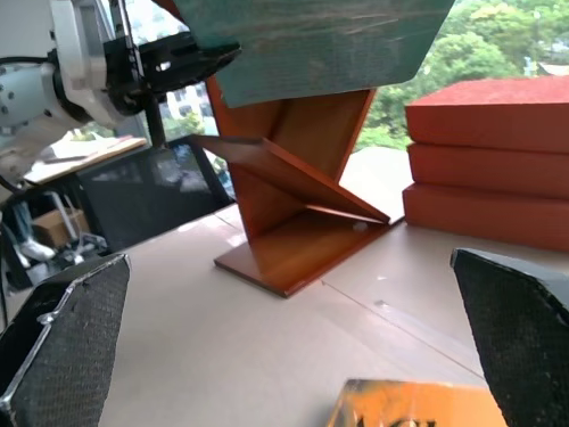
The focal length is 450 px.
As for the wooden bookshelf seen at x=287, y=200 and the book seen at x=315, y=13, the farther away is the wooden bookshelf.
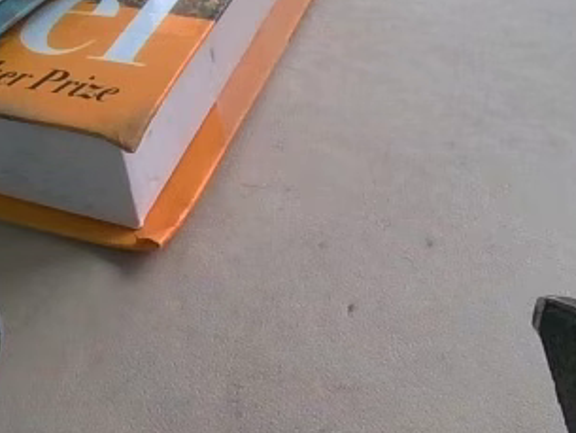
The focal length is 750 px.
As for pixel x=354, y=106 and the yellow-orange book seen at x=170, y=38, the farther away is pixel x=354, y=106.
